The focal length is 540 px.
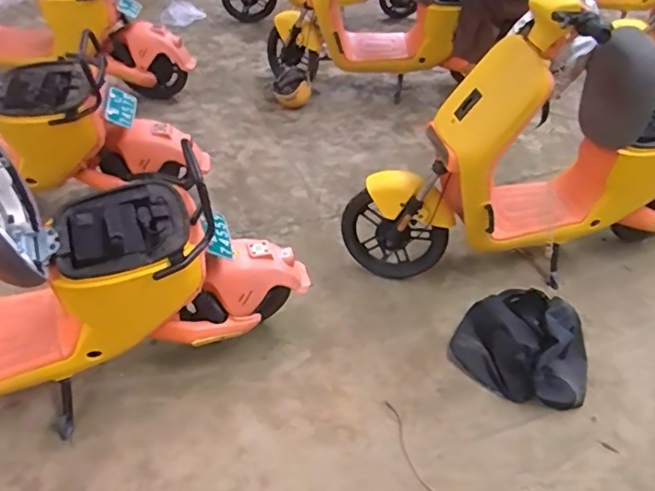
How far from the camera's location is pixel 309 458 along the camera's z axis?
1.49 m

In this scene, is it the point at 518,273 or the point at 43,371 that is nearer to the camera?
the point at 43,371

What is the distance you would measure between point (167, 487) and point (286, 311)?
24.77 inches

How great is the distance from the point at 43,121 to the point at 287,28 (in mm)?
1453

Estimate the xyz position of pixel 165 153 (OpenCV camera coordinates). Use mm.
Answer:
(-576, -326, 1934)

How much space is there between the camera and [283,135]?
8.545ft

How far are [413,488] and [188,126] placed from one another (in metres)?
1.93

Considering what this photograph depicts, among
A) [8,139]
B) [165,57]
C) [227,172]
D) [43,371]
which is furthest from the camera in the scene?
[165,57]

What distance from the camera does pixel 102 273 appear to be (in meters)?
1.19

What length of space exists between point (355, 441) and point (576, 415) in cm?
65.8

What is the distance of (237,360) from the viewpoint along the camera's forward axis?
166.9 centimetres

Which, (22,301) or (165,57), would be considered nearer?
(22,301)

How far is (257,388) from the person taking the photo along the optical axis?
5.302ft

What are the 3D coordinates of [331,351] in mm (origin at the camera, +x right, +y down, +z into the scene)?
(12, 342, 1753)

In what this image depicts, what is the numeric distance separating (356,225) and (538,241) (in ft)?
2.09

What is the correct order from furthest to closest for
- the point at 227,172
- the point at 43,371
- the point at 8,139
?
1. the point at 227,172
2. the point at 8,139
3. the point at 43,371

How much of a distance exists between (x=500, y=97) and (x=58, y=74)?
1.41m

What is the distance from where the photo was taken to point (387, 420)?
1.59m

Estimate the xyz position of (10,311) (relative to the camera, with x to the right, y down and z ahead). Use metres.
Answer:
(-0.815, 0.170, 1.403)

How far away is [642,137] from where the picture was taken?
5.291 ft

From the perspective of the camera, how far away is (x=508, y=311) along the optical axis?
5.565ft

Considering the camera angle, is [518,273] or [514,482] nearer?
[514,482]

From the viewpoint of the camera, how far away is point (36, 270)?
1133 mm
